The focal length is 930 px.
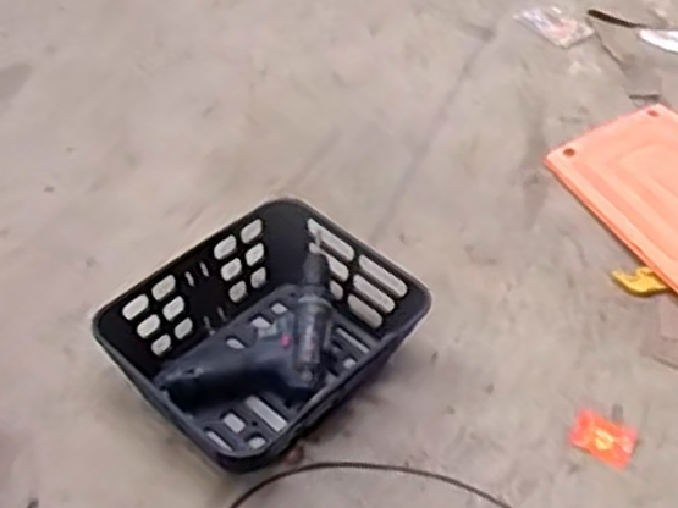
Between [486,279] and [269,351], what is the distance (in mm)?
341

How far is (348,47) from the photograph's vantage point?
5.360 ft

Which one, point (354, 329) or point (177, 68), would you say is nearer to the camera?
point (354, 329)

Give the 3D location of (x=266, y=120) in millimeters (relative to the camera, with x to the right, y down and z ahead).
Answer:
(-113, -210, 1469)

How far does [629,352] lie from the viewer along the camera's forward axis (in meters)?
1.189

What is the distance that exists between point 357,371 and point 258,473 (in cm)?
16.3

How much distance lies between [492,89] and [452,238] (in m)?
0.382

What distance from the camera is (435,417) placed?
110.3cm

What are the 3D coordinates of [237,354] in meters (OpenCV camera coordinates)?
(-0.117, 0.116, 1.077)

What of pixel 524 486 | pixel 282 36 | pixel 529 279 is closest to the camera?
pixel 524 486

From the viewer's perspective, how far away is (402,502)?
1.015 meters

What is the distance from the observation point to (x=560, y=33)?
1.706 meters

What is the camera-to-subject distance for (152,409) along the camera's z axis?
3.577 feet

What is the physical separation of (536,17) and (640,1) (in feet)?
0.732

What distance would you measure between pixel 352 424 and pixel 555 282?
36.2 cm

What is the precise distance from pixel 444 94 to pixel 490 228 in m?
0.334

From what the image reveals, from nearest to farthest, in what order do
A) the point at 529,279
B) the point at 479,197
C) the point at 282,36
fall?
1. the point at 529,279
2. the point at 479,197
3. the point at 282,36

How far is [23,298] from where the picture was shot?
4.040ft

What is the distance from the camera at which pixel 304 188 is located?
1.384 meters

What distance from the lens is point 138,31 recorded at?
1.552 meters

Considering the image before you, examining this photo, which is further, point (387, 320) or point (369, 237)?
point (369, 237)

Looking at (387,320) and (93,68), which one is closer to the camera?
(387,320)

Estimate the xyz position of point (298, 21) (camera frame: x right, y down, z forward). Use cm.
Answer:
(-7.2, -41.9, 168.0)
